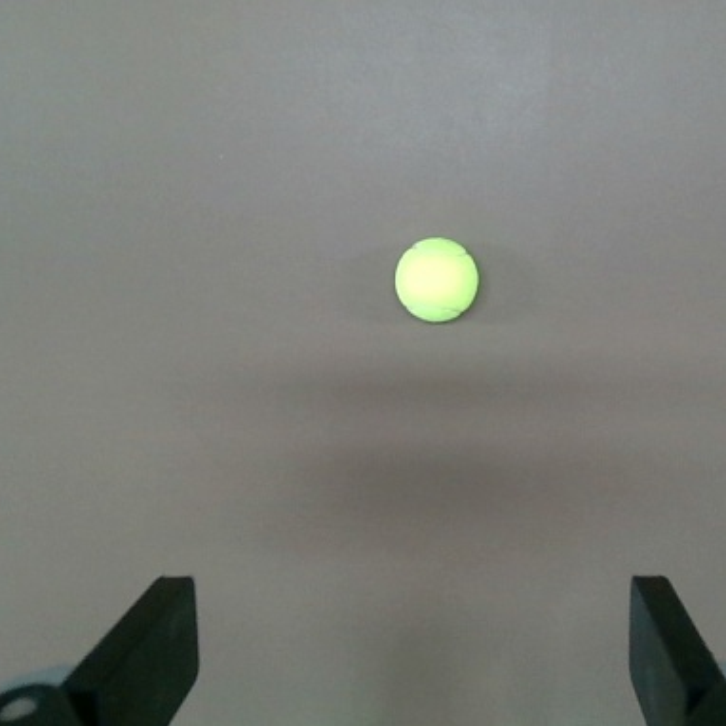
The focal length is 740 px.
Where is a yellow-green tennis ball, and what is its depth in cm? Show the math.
Location: (438, 272)
Opposite edges: (408, 251), (465, 309)
Size in pixels = √((465 - 408)² + (309 - 251)²) = 81 px
Actual size ≈ 6.4 cm
Distance = focal length · actual size / size in pixels = 740 · 6.4 / 81 = 58.5 cm
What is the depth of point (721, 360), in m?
0.621
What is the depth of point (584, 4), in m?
0.579
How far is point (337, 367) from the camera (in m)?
0.634
